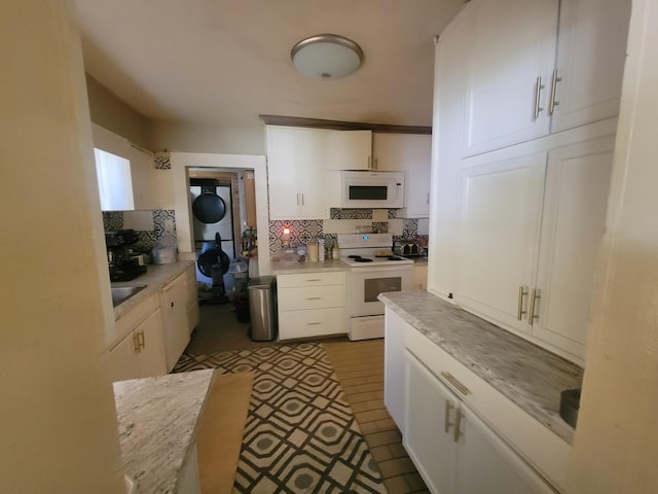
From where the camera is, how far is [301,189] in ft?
10.3

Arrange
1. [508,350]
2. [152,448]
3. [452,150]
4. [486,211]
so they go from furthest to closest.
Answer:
[452,150] → [486,211] → [508,350] → [152,448]

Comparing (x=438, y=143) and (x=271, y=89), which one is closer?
(x=438, y=143)

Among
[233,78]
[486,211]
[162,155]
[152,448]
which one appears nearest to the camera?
[152,448]

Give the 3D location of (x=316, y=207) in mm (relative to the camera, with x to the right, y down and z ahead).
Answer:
(-154, -473, 3193)

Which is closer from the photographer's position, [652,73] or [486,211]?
[652,73]

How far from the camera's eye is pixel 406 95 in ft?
7.86

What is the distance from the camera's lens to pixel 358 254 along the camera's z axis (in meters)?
3.49

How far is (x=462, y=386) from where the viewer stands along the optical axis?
3.43ft

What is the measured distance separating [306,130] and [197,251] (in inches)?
129

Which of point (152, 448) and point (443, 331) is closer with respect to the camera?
point (152, 448)

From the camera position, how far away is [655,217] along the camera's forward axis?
369mm

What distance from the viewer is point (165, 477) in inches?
22.6

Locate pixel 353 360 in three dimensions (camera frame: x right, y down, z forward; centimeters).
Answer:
(24, 113, 265)

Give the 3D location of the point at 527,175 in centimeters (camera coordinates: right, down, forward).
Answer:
(76, -27, 101)

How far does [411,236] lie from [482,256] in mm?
2488

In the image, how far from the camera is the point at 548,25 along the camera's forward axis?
0.90 m

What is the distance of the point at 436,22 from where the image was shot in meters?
1.47

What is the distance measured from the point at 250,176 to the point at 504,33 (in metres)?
3.95

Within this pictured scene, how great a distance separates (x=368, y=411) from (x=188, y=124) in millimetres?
3407

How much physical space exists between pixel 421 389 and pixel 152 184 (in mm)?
3204

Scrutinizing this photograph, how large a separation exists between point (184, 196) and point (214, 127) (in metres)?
0.87

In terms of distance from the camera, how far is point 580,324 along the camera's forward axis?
0.87 meters
